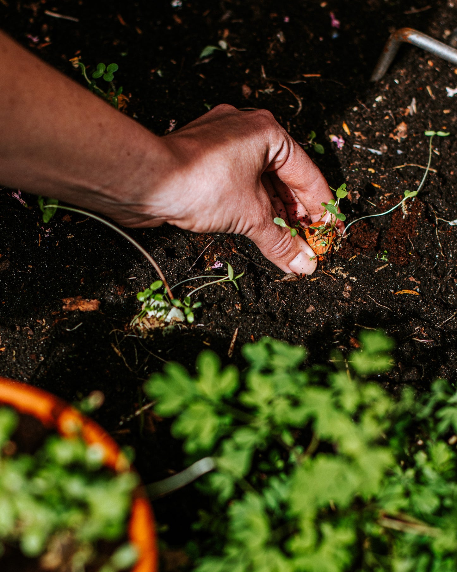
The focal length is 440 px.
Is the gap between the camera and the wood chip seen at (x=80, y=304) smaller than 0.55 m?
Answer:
Yep
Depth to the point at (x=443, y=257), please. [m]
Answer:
0.341 m
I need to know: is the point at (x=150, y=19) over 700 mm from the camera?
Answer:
Nope
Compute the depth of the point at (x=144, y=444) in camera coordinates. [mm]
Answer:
259 mm
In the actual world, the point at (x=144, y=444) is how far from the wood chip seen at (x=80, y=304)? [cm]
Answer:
10.7 cm
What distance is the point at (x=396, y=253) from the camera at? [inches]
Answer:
13.3 in
